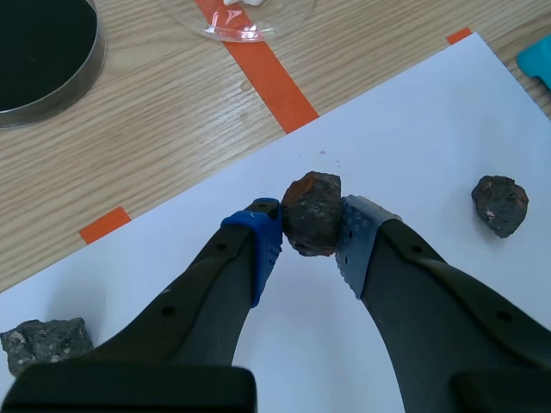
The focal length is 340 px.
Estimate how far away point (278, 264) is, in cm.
14.7
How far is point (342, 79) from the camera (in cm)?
17.8
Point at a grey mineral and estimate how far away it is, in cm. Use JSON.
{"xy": [47, 345], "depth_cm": 11.1}
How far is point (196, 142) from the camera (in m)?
0.16
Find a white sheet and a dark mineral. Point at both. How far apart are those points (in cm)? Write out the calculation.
White sheet: at (413, 113), depth ≈ 17.8 cm
Dark mineral: at (499, 206), depth ≈ 15.3 cm
Gap across the image ≈ 5.8 cm
Depth gap = 17.8 − 15.3 = 2.5 cm
Distance = √(gap across the image² + depth gap²) = √(5.8² + 2.5²) = 6.3 cm
